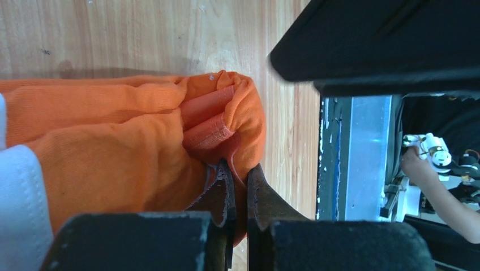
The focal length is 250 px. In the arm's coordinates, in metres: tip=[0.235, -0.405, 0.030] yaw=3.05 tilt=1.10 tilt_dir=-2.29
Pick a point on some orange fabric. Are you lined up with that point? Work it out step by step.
Orange fabric: at (124, 135)
Where the gripper would land if lowered vertically: (215, 161)
Offset right in the image ~ -0.071 m
Offset up in the image ~ 0.023 m
Image right, in the arm's axes = (cos(yaw), sin(yaw)) = (cos(3.05), sin(3.05)) = (-0.996, 0.091)
Image up, in the arm's axes = (-sin(yaw), cos(yaw)) = (-0.091, -0.996)
Move = offset right * image right + offset up * image up = -0.071 * (-0.996, 0.091) + 0.023 * (-0.091, -0.996) = (0.069, -0.029) m
New position = tip + move = (0.235, -0.405) + (0.069, -0.029) = (0.304, -0.434) m
Length of the move = sqrt(0.069**2 + (-0.029)**2) = 0.075 m
Lined up (within 0.02 m)? 0.075 >= 0.02, so no
